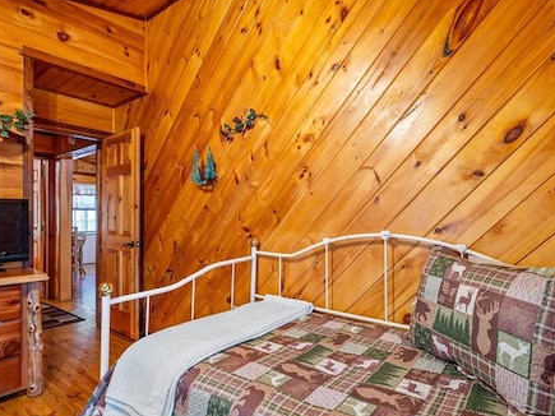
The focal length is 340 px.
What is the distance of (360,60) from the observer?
170 centimetres

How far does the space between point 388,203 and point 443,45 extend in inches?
28.7

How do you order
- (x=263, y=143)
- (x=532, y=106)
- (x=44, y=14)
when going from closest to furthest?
(x=532, y=106)
(x=263, y=143)
(x=44, y=14)

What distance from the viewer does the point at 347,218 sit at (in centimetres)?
175

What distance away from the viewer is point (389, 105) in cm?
160

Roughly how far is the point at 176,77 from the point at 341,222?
1807 millimetres

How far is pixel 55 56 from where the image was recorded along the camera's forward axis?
8.48 ft

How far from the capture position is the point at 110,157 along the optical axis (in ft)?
10.5

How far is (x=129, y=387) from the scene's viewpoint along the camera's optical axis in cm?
120

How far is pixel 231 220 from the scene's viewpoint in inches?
90.5

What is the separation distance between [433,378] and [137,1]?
3155 mm

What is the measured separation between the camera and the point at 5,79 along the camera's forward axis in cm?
240

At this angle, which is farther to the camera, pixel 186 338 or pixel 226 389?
pixel 186 338

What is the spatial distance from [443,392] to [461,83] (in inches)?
47.1

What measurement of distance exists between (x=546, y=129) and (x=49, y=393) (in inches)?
114

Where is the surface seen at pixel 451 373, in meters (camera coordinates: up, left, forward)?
(-0.53, -0.56, 1.04)

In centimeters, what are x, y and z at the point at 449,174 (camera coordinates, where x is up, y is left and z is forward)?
(14, -75, 141)

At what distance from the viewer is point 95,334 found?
124 inches

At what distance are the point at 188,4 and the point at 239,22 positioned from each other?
25.4 inches

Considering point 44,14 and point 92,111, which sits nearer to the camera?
point 44,14

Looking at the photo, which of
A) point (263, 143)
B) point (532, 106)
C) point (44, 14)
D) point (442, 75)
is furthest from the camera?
point (44, 14)

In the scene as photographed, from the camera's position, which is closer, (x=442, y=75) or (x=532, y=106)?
(x=532, y=106)

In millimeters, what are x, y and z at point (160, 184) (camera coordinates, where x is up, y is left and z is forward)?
(183, 915, 2856)
